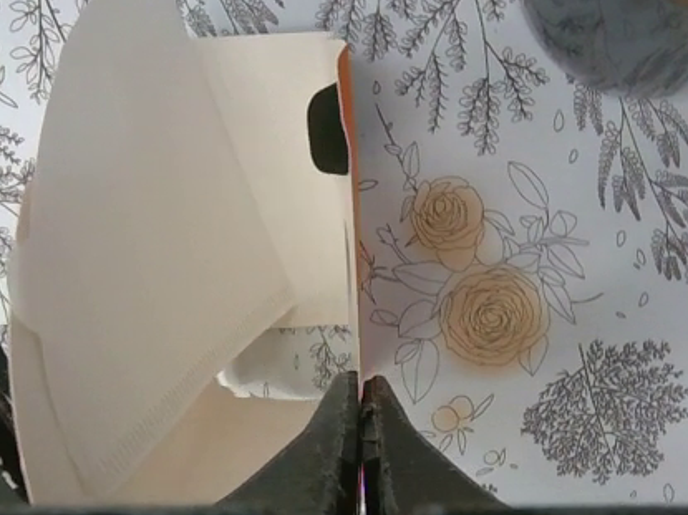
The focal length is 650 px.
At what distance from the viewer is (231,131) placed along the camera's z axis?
0.228 metres

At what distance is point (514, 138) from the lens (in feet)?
0.751

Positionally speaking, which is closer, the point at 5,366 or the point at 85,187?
the point at 85,187

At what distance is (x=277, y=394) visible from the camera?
0.250m

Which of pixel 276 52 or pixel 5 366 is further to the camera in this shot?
pixel 5 366

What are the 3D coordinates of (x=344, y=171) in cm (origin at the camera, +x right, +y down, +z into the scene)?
(0.0, -2.9, 22.7)

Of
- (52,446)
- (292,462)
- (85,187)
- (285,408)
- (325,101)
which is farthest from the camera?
(285,408)

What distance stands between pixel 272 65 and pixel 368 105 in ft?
0.115

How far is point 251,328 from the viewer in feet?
0.702

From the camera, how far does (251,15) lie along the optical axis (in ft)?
0.753

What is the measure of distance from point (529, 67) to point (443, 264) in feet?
0.242

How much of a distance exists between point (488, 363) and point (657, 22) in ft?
0.425

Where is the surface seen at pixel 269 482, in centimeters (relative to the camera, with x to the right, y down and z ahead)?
(-1.0, 3.0, 8.5)

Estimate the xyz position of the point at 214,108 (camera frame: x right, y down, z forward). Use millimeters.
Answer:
(-43, -50, 224)

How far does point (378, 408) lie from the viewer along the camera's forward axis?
118 mm

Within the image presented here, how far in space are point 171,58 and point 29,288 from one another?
102 millimetres

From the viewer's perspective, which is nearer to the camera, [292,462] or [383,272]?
[292,462]

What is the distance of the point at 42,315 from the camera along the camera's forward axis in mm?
138

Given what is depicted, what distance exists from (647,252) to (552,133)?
56 millimetres

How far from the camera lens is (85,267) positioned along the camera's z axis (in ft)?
0.502

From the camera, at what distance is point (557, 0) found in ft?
0.717

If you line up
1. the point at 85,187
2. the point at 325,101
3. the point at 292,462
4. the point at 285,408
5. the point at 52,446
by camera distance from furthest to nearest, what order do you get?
the point at 285,408, the point at 325,101, the point at 85,187, the point at 52,446, the point at 292,462

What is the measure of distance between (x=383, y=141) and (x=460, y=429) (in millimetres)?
113
